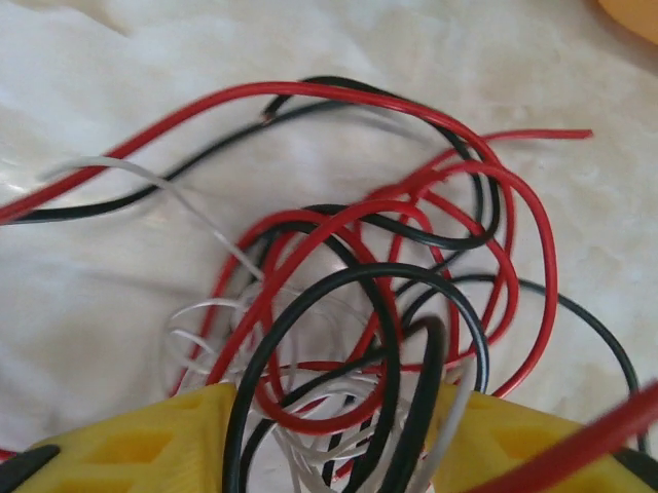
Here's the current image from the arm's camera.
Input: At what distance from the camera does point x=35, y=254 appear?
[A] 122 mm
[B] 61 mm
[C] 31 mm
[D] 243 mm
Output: [A] 122 mm
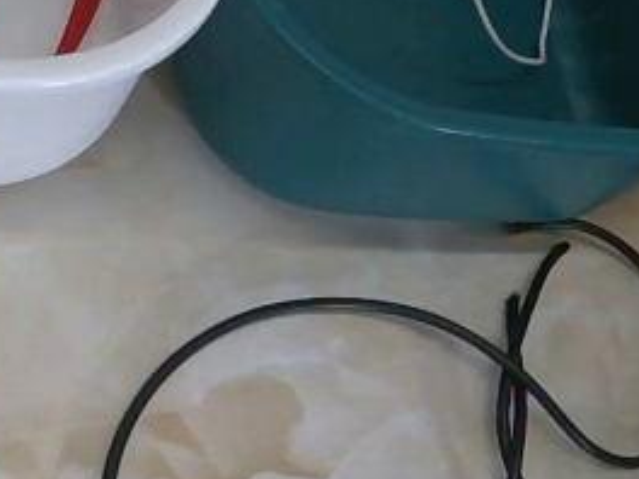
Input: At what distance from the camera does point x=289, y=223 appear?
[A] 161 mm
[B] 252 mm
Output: [B] 252 mm
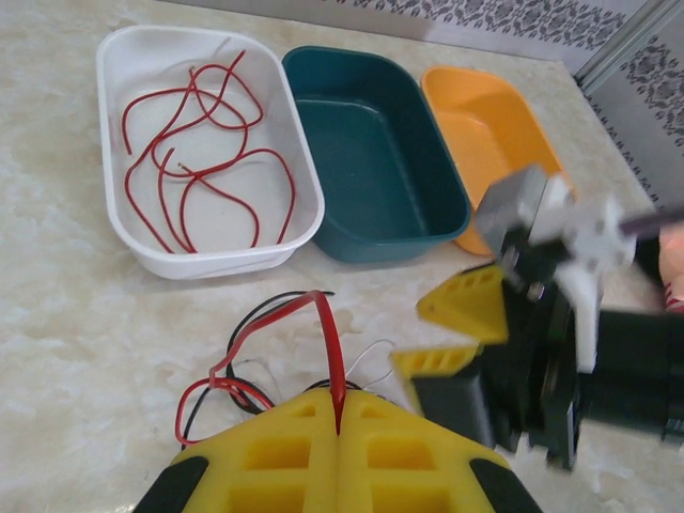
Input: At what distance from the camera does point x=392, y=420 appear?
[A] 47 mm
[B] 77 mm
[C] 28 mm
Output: [B] 77 mm
